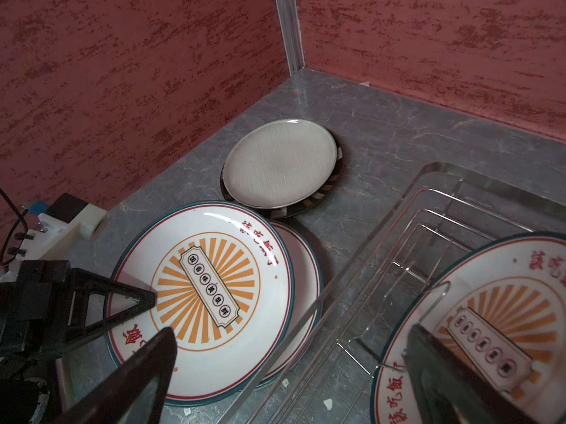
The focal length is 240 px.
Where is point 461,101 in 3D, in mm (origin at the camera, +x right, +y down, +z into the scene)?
(338, -195, 438)

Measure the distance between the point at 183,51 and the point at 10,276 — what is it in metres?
0.47

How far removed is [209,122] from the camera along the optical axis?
0.61 meters

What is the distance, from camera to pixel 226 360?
0.832ft

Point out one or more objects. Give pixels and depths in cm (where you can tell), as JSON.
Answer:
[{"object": "dark-rimmed plate", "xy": [305, 206], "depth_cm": 36.0}, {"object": "rack", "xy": [356, 264]}]

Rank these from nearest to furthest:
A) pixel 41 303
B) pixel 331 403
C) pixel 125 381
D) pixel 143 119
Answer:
1. pixel 125 381
2. pixel 41 303
3. pixel 331 403
4. pixel 143 119

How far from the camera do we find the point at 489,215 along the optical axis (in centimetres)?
31.2

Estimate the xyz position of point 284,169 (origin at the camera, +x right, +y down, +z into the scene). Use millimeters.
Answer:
(4, -72, 424)

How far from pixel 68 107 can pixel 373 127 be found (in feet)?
1.83

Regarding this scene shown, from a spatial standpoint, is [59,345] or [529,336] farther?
[59,345]

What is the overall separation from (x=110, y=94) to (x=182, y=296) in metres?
0.41

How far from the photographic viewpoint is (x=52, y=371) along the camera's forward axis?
0.33 meters

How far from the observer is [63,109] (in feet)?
1.39

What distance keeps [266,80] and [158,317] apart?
2.011ft

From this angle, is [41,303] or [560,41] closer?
[41,303]

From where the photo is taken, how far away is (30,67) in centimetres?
37.7

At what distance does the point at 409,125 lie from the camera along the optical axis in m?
0.44

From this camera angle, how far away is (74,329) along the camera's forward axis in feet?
0.70
